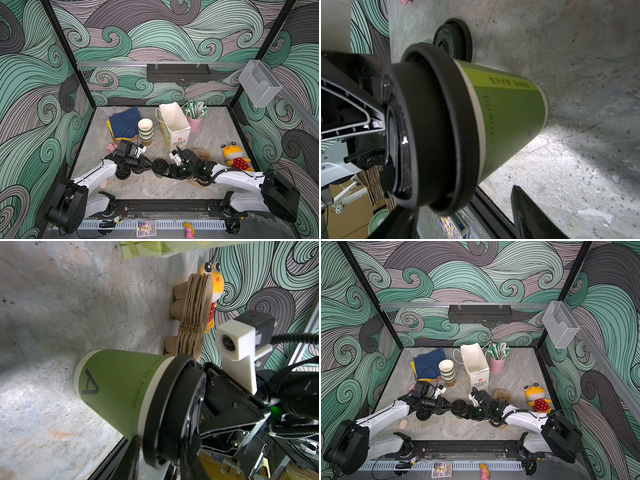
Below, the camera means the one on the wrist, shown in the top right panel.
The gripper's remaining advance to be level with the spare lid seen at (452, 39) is 14.6 centimetres.
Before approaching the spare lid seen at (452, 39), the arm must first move 1.4 centimetres left and 9.2 centimetres up.
